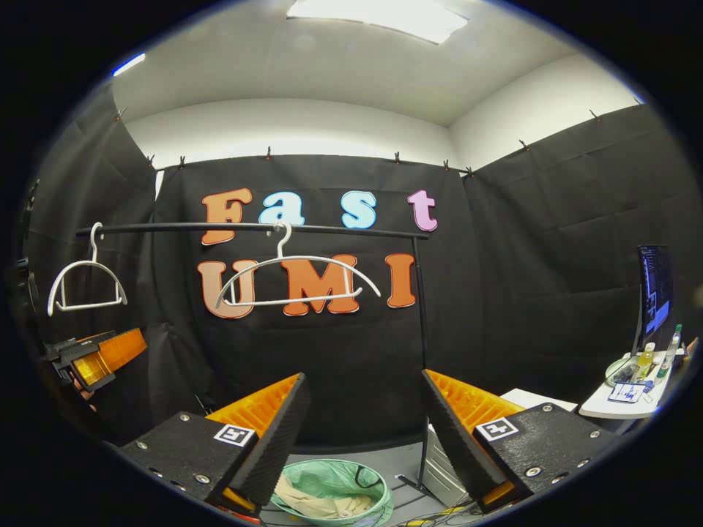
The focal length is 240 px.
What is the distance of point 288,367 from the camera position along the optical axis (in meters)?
1.107

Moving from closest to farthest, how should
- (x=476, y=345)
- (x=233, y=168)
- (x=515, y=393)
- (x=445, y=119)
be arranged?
(x=515, y=393) < (x=233, y=168) < (x=476, y=345) < (x=445, y=119)

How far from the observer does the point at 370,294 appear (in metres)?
1.267

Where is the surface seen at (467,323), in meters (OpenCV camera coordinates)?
(0.778, 0.458, 1.391)

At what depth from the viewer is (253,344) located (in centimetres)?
108.3

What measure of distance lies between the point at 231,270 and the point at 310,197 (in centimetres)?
60.2

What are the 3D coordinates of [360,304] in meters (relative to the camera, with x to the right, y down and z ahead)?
(0.049, 0.253, 1.245)

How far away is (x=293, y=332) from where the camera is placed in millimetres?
1140

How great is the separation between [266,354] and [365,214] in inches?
40.10

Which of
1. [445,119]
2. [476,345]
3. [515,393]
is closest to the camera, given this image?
[515,393]

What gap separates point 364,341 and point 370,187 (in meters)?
0.990

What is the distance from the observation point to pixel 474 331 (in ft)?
4.597

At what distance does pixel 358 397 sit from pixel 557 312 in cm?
128.6

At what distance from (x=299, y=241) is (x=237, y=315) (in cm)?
55.3

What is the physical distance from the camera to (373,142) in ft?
5.712

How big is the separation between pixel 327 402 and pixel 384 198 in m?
1.377

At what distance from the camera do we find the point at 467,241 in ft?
4.743

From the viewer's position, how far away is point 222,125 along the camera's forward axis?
135.3 cm

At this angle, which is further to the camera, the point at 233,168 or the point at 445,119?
the point at 445,119

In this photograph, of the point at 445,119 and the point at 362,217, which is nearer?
the point at 362,217

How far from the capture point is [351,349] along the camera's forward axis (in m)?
1.195

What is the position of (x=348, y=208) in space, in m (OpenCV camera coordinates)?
(-0.019, -0.346, 1.260)

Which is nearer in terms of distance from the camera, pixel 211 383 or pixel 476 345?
pixel 211 383
